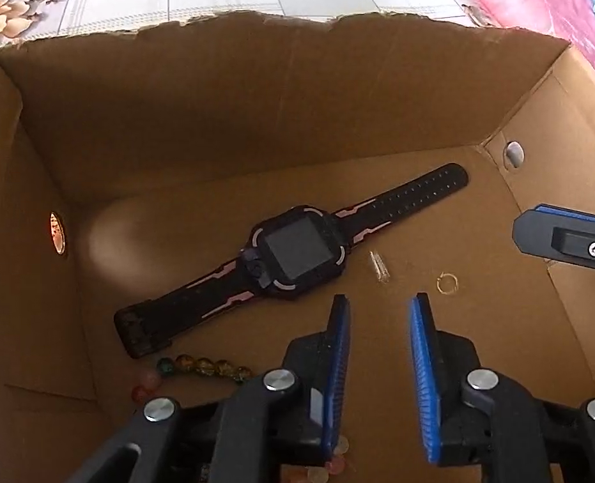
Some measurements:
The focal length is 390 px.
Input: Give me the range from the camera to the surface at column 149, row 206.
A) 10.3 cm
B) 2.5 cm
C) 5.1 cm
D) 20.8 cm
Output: D)
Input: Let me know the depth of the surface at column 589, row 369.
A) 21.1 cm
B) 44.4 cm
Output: A)
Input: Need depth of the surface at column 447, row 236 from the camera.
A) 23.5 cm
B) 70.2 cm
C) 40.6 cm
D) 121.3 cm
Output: A)
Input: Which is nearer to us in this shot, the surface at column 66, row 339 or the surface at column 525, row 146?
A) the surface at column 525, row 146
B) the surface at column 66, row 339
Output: B)
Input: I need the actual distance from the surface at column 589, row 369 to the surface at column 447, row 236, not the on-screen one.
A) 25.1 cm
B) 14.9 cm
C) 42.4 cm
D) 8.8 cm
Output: B)
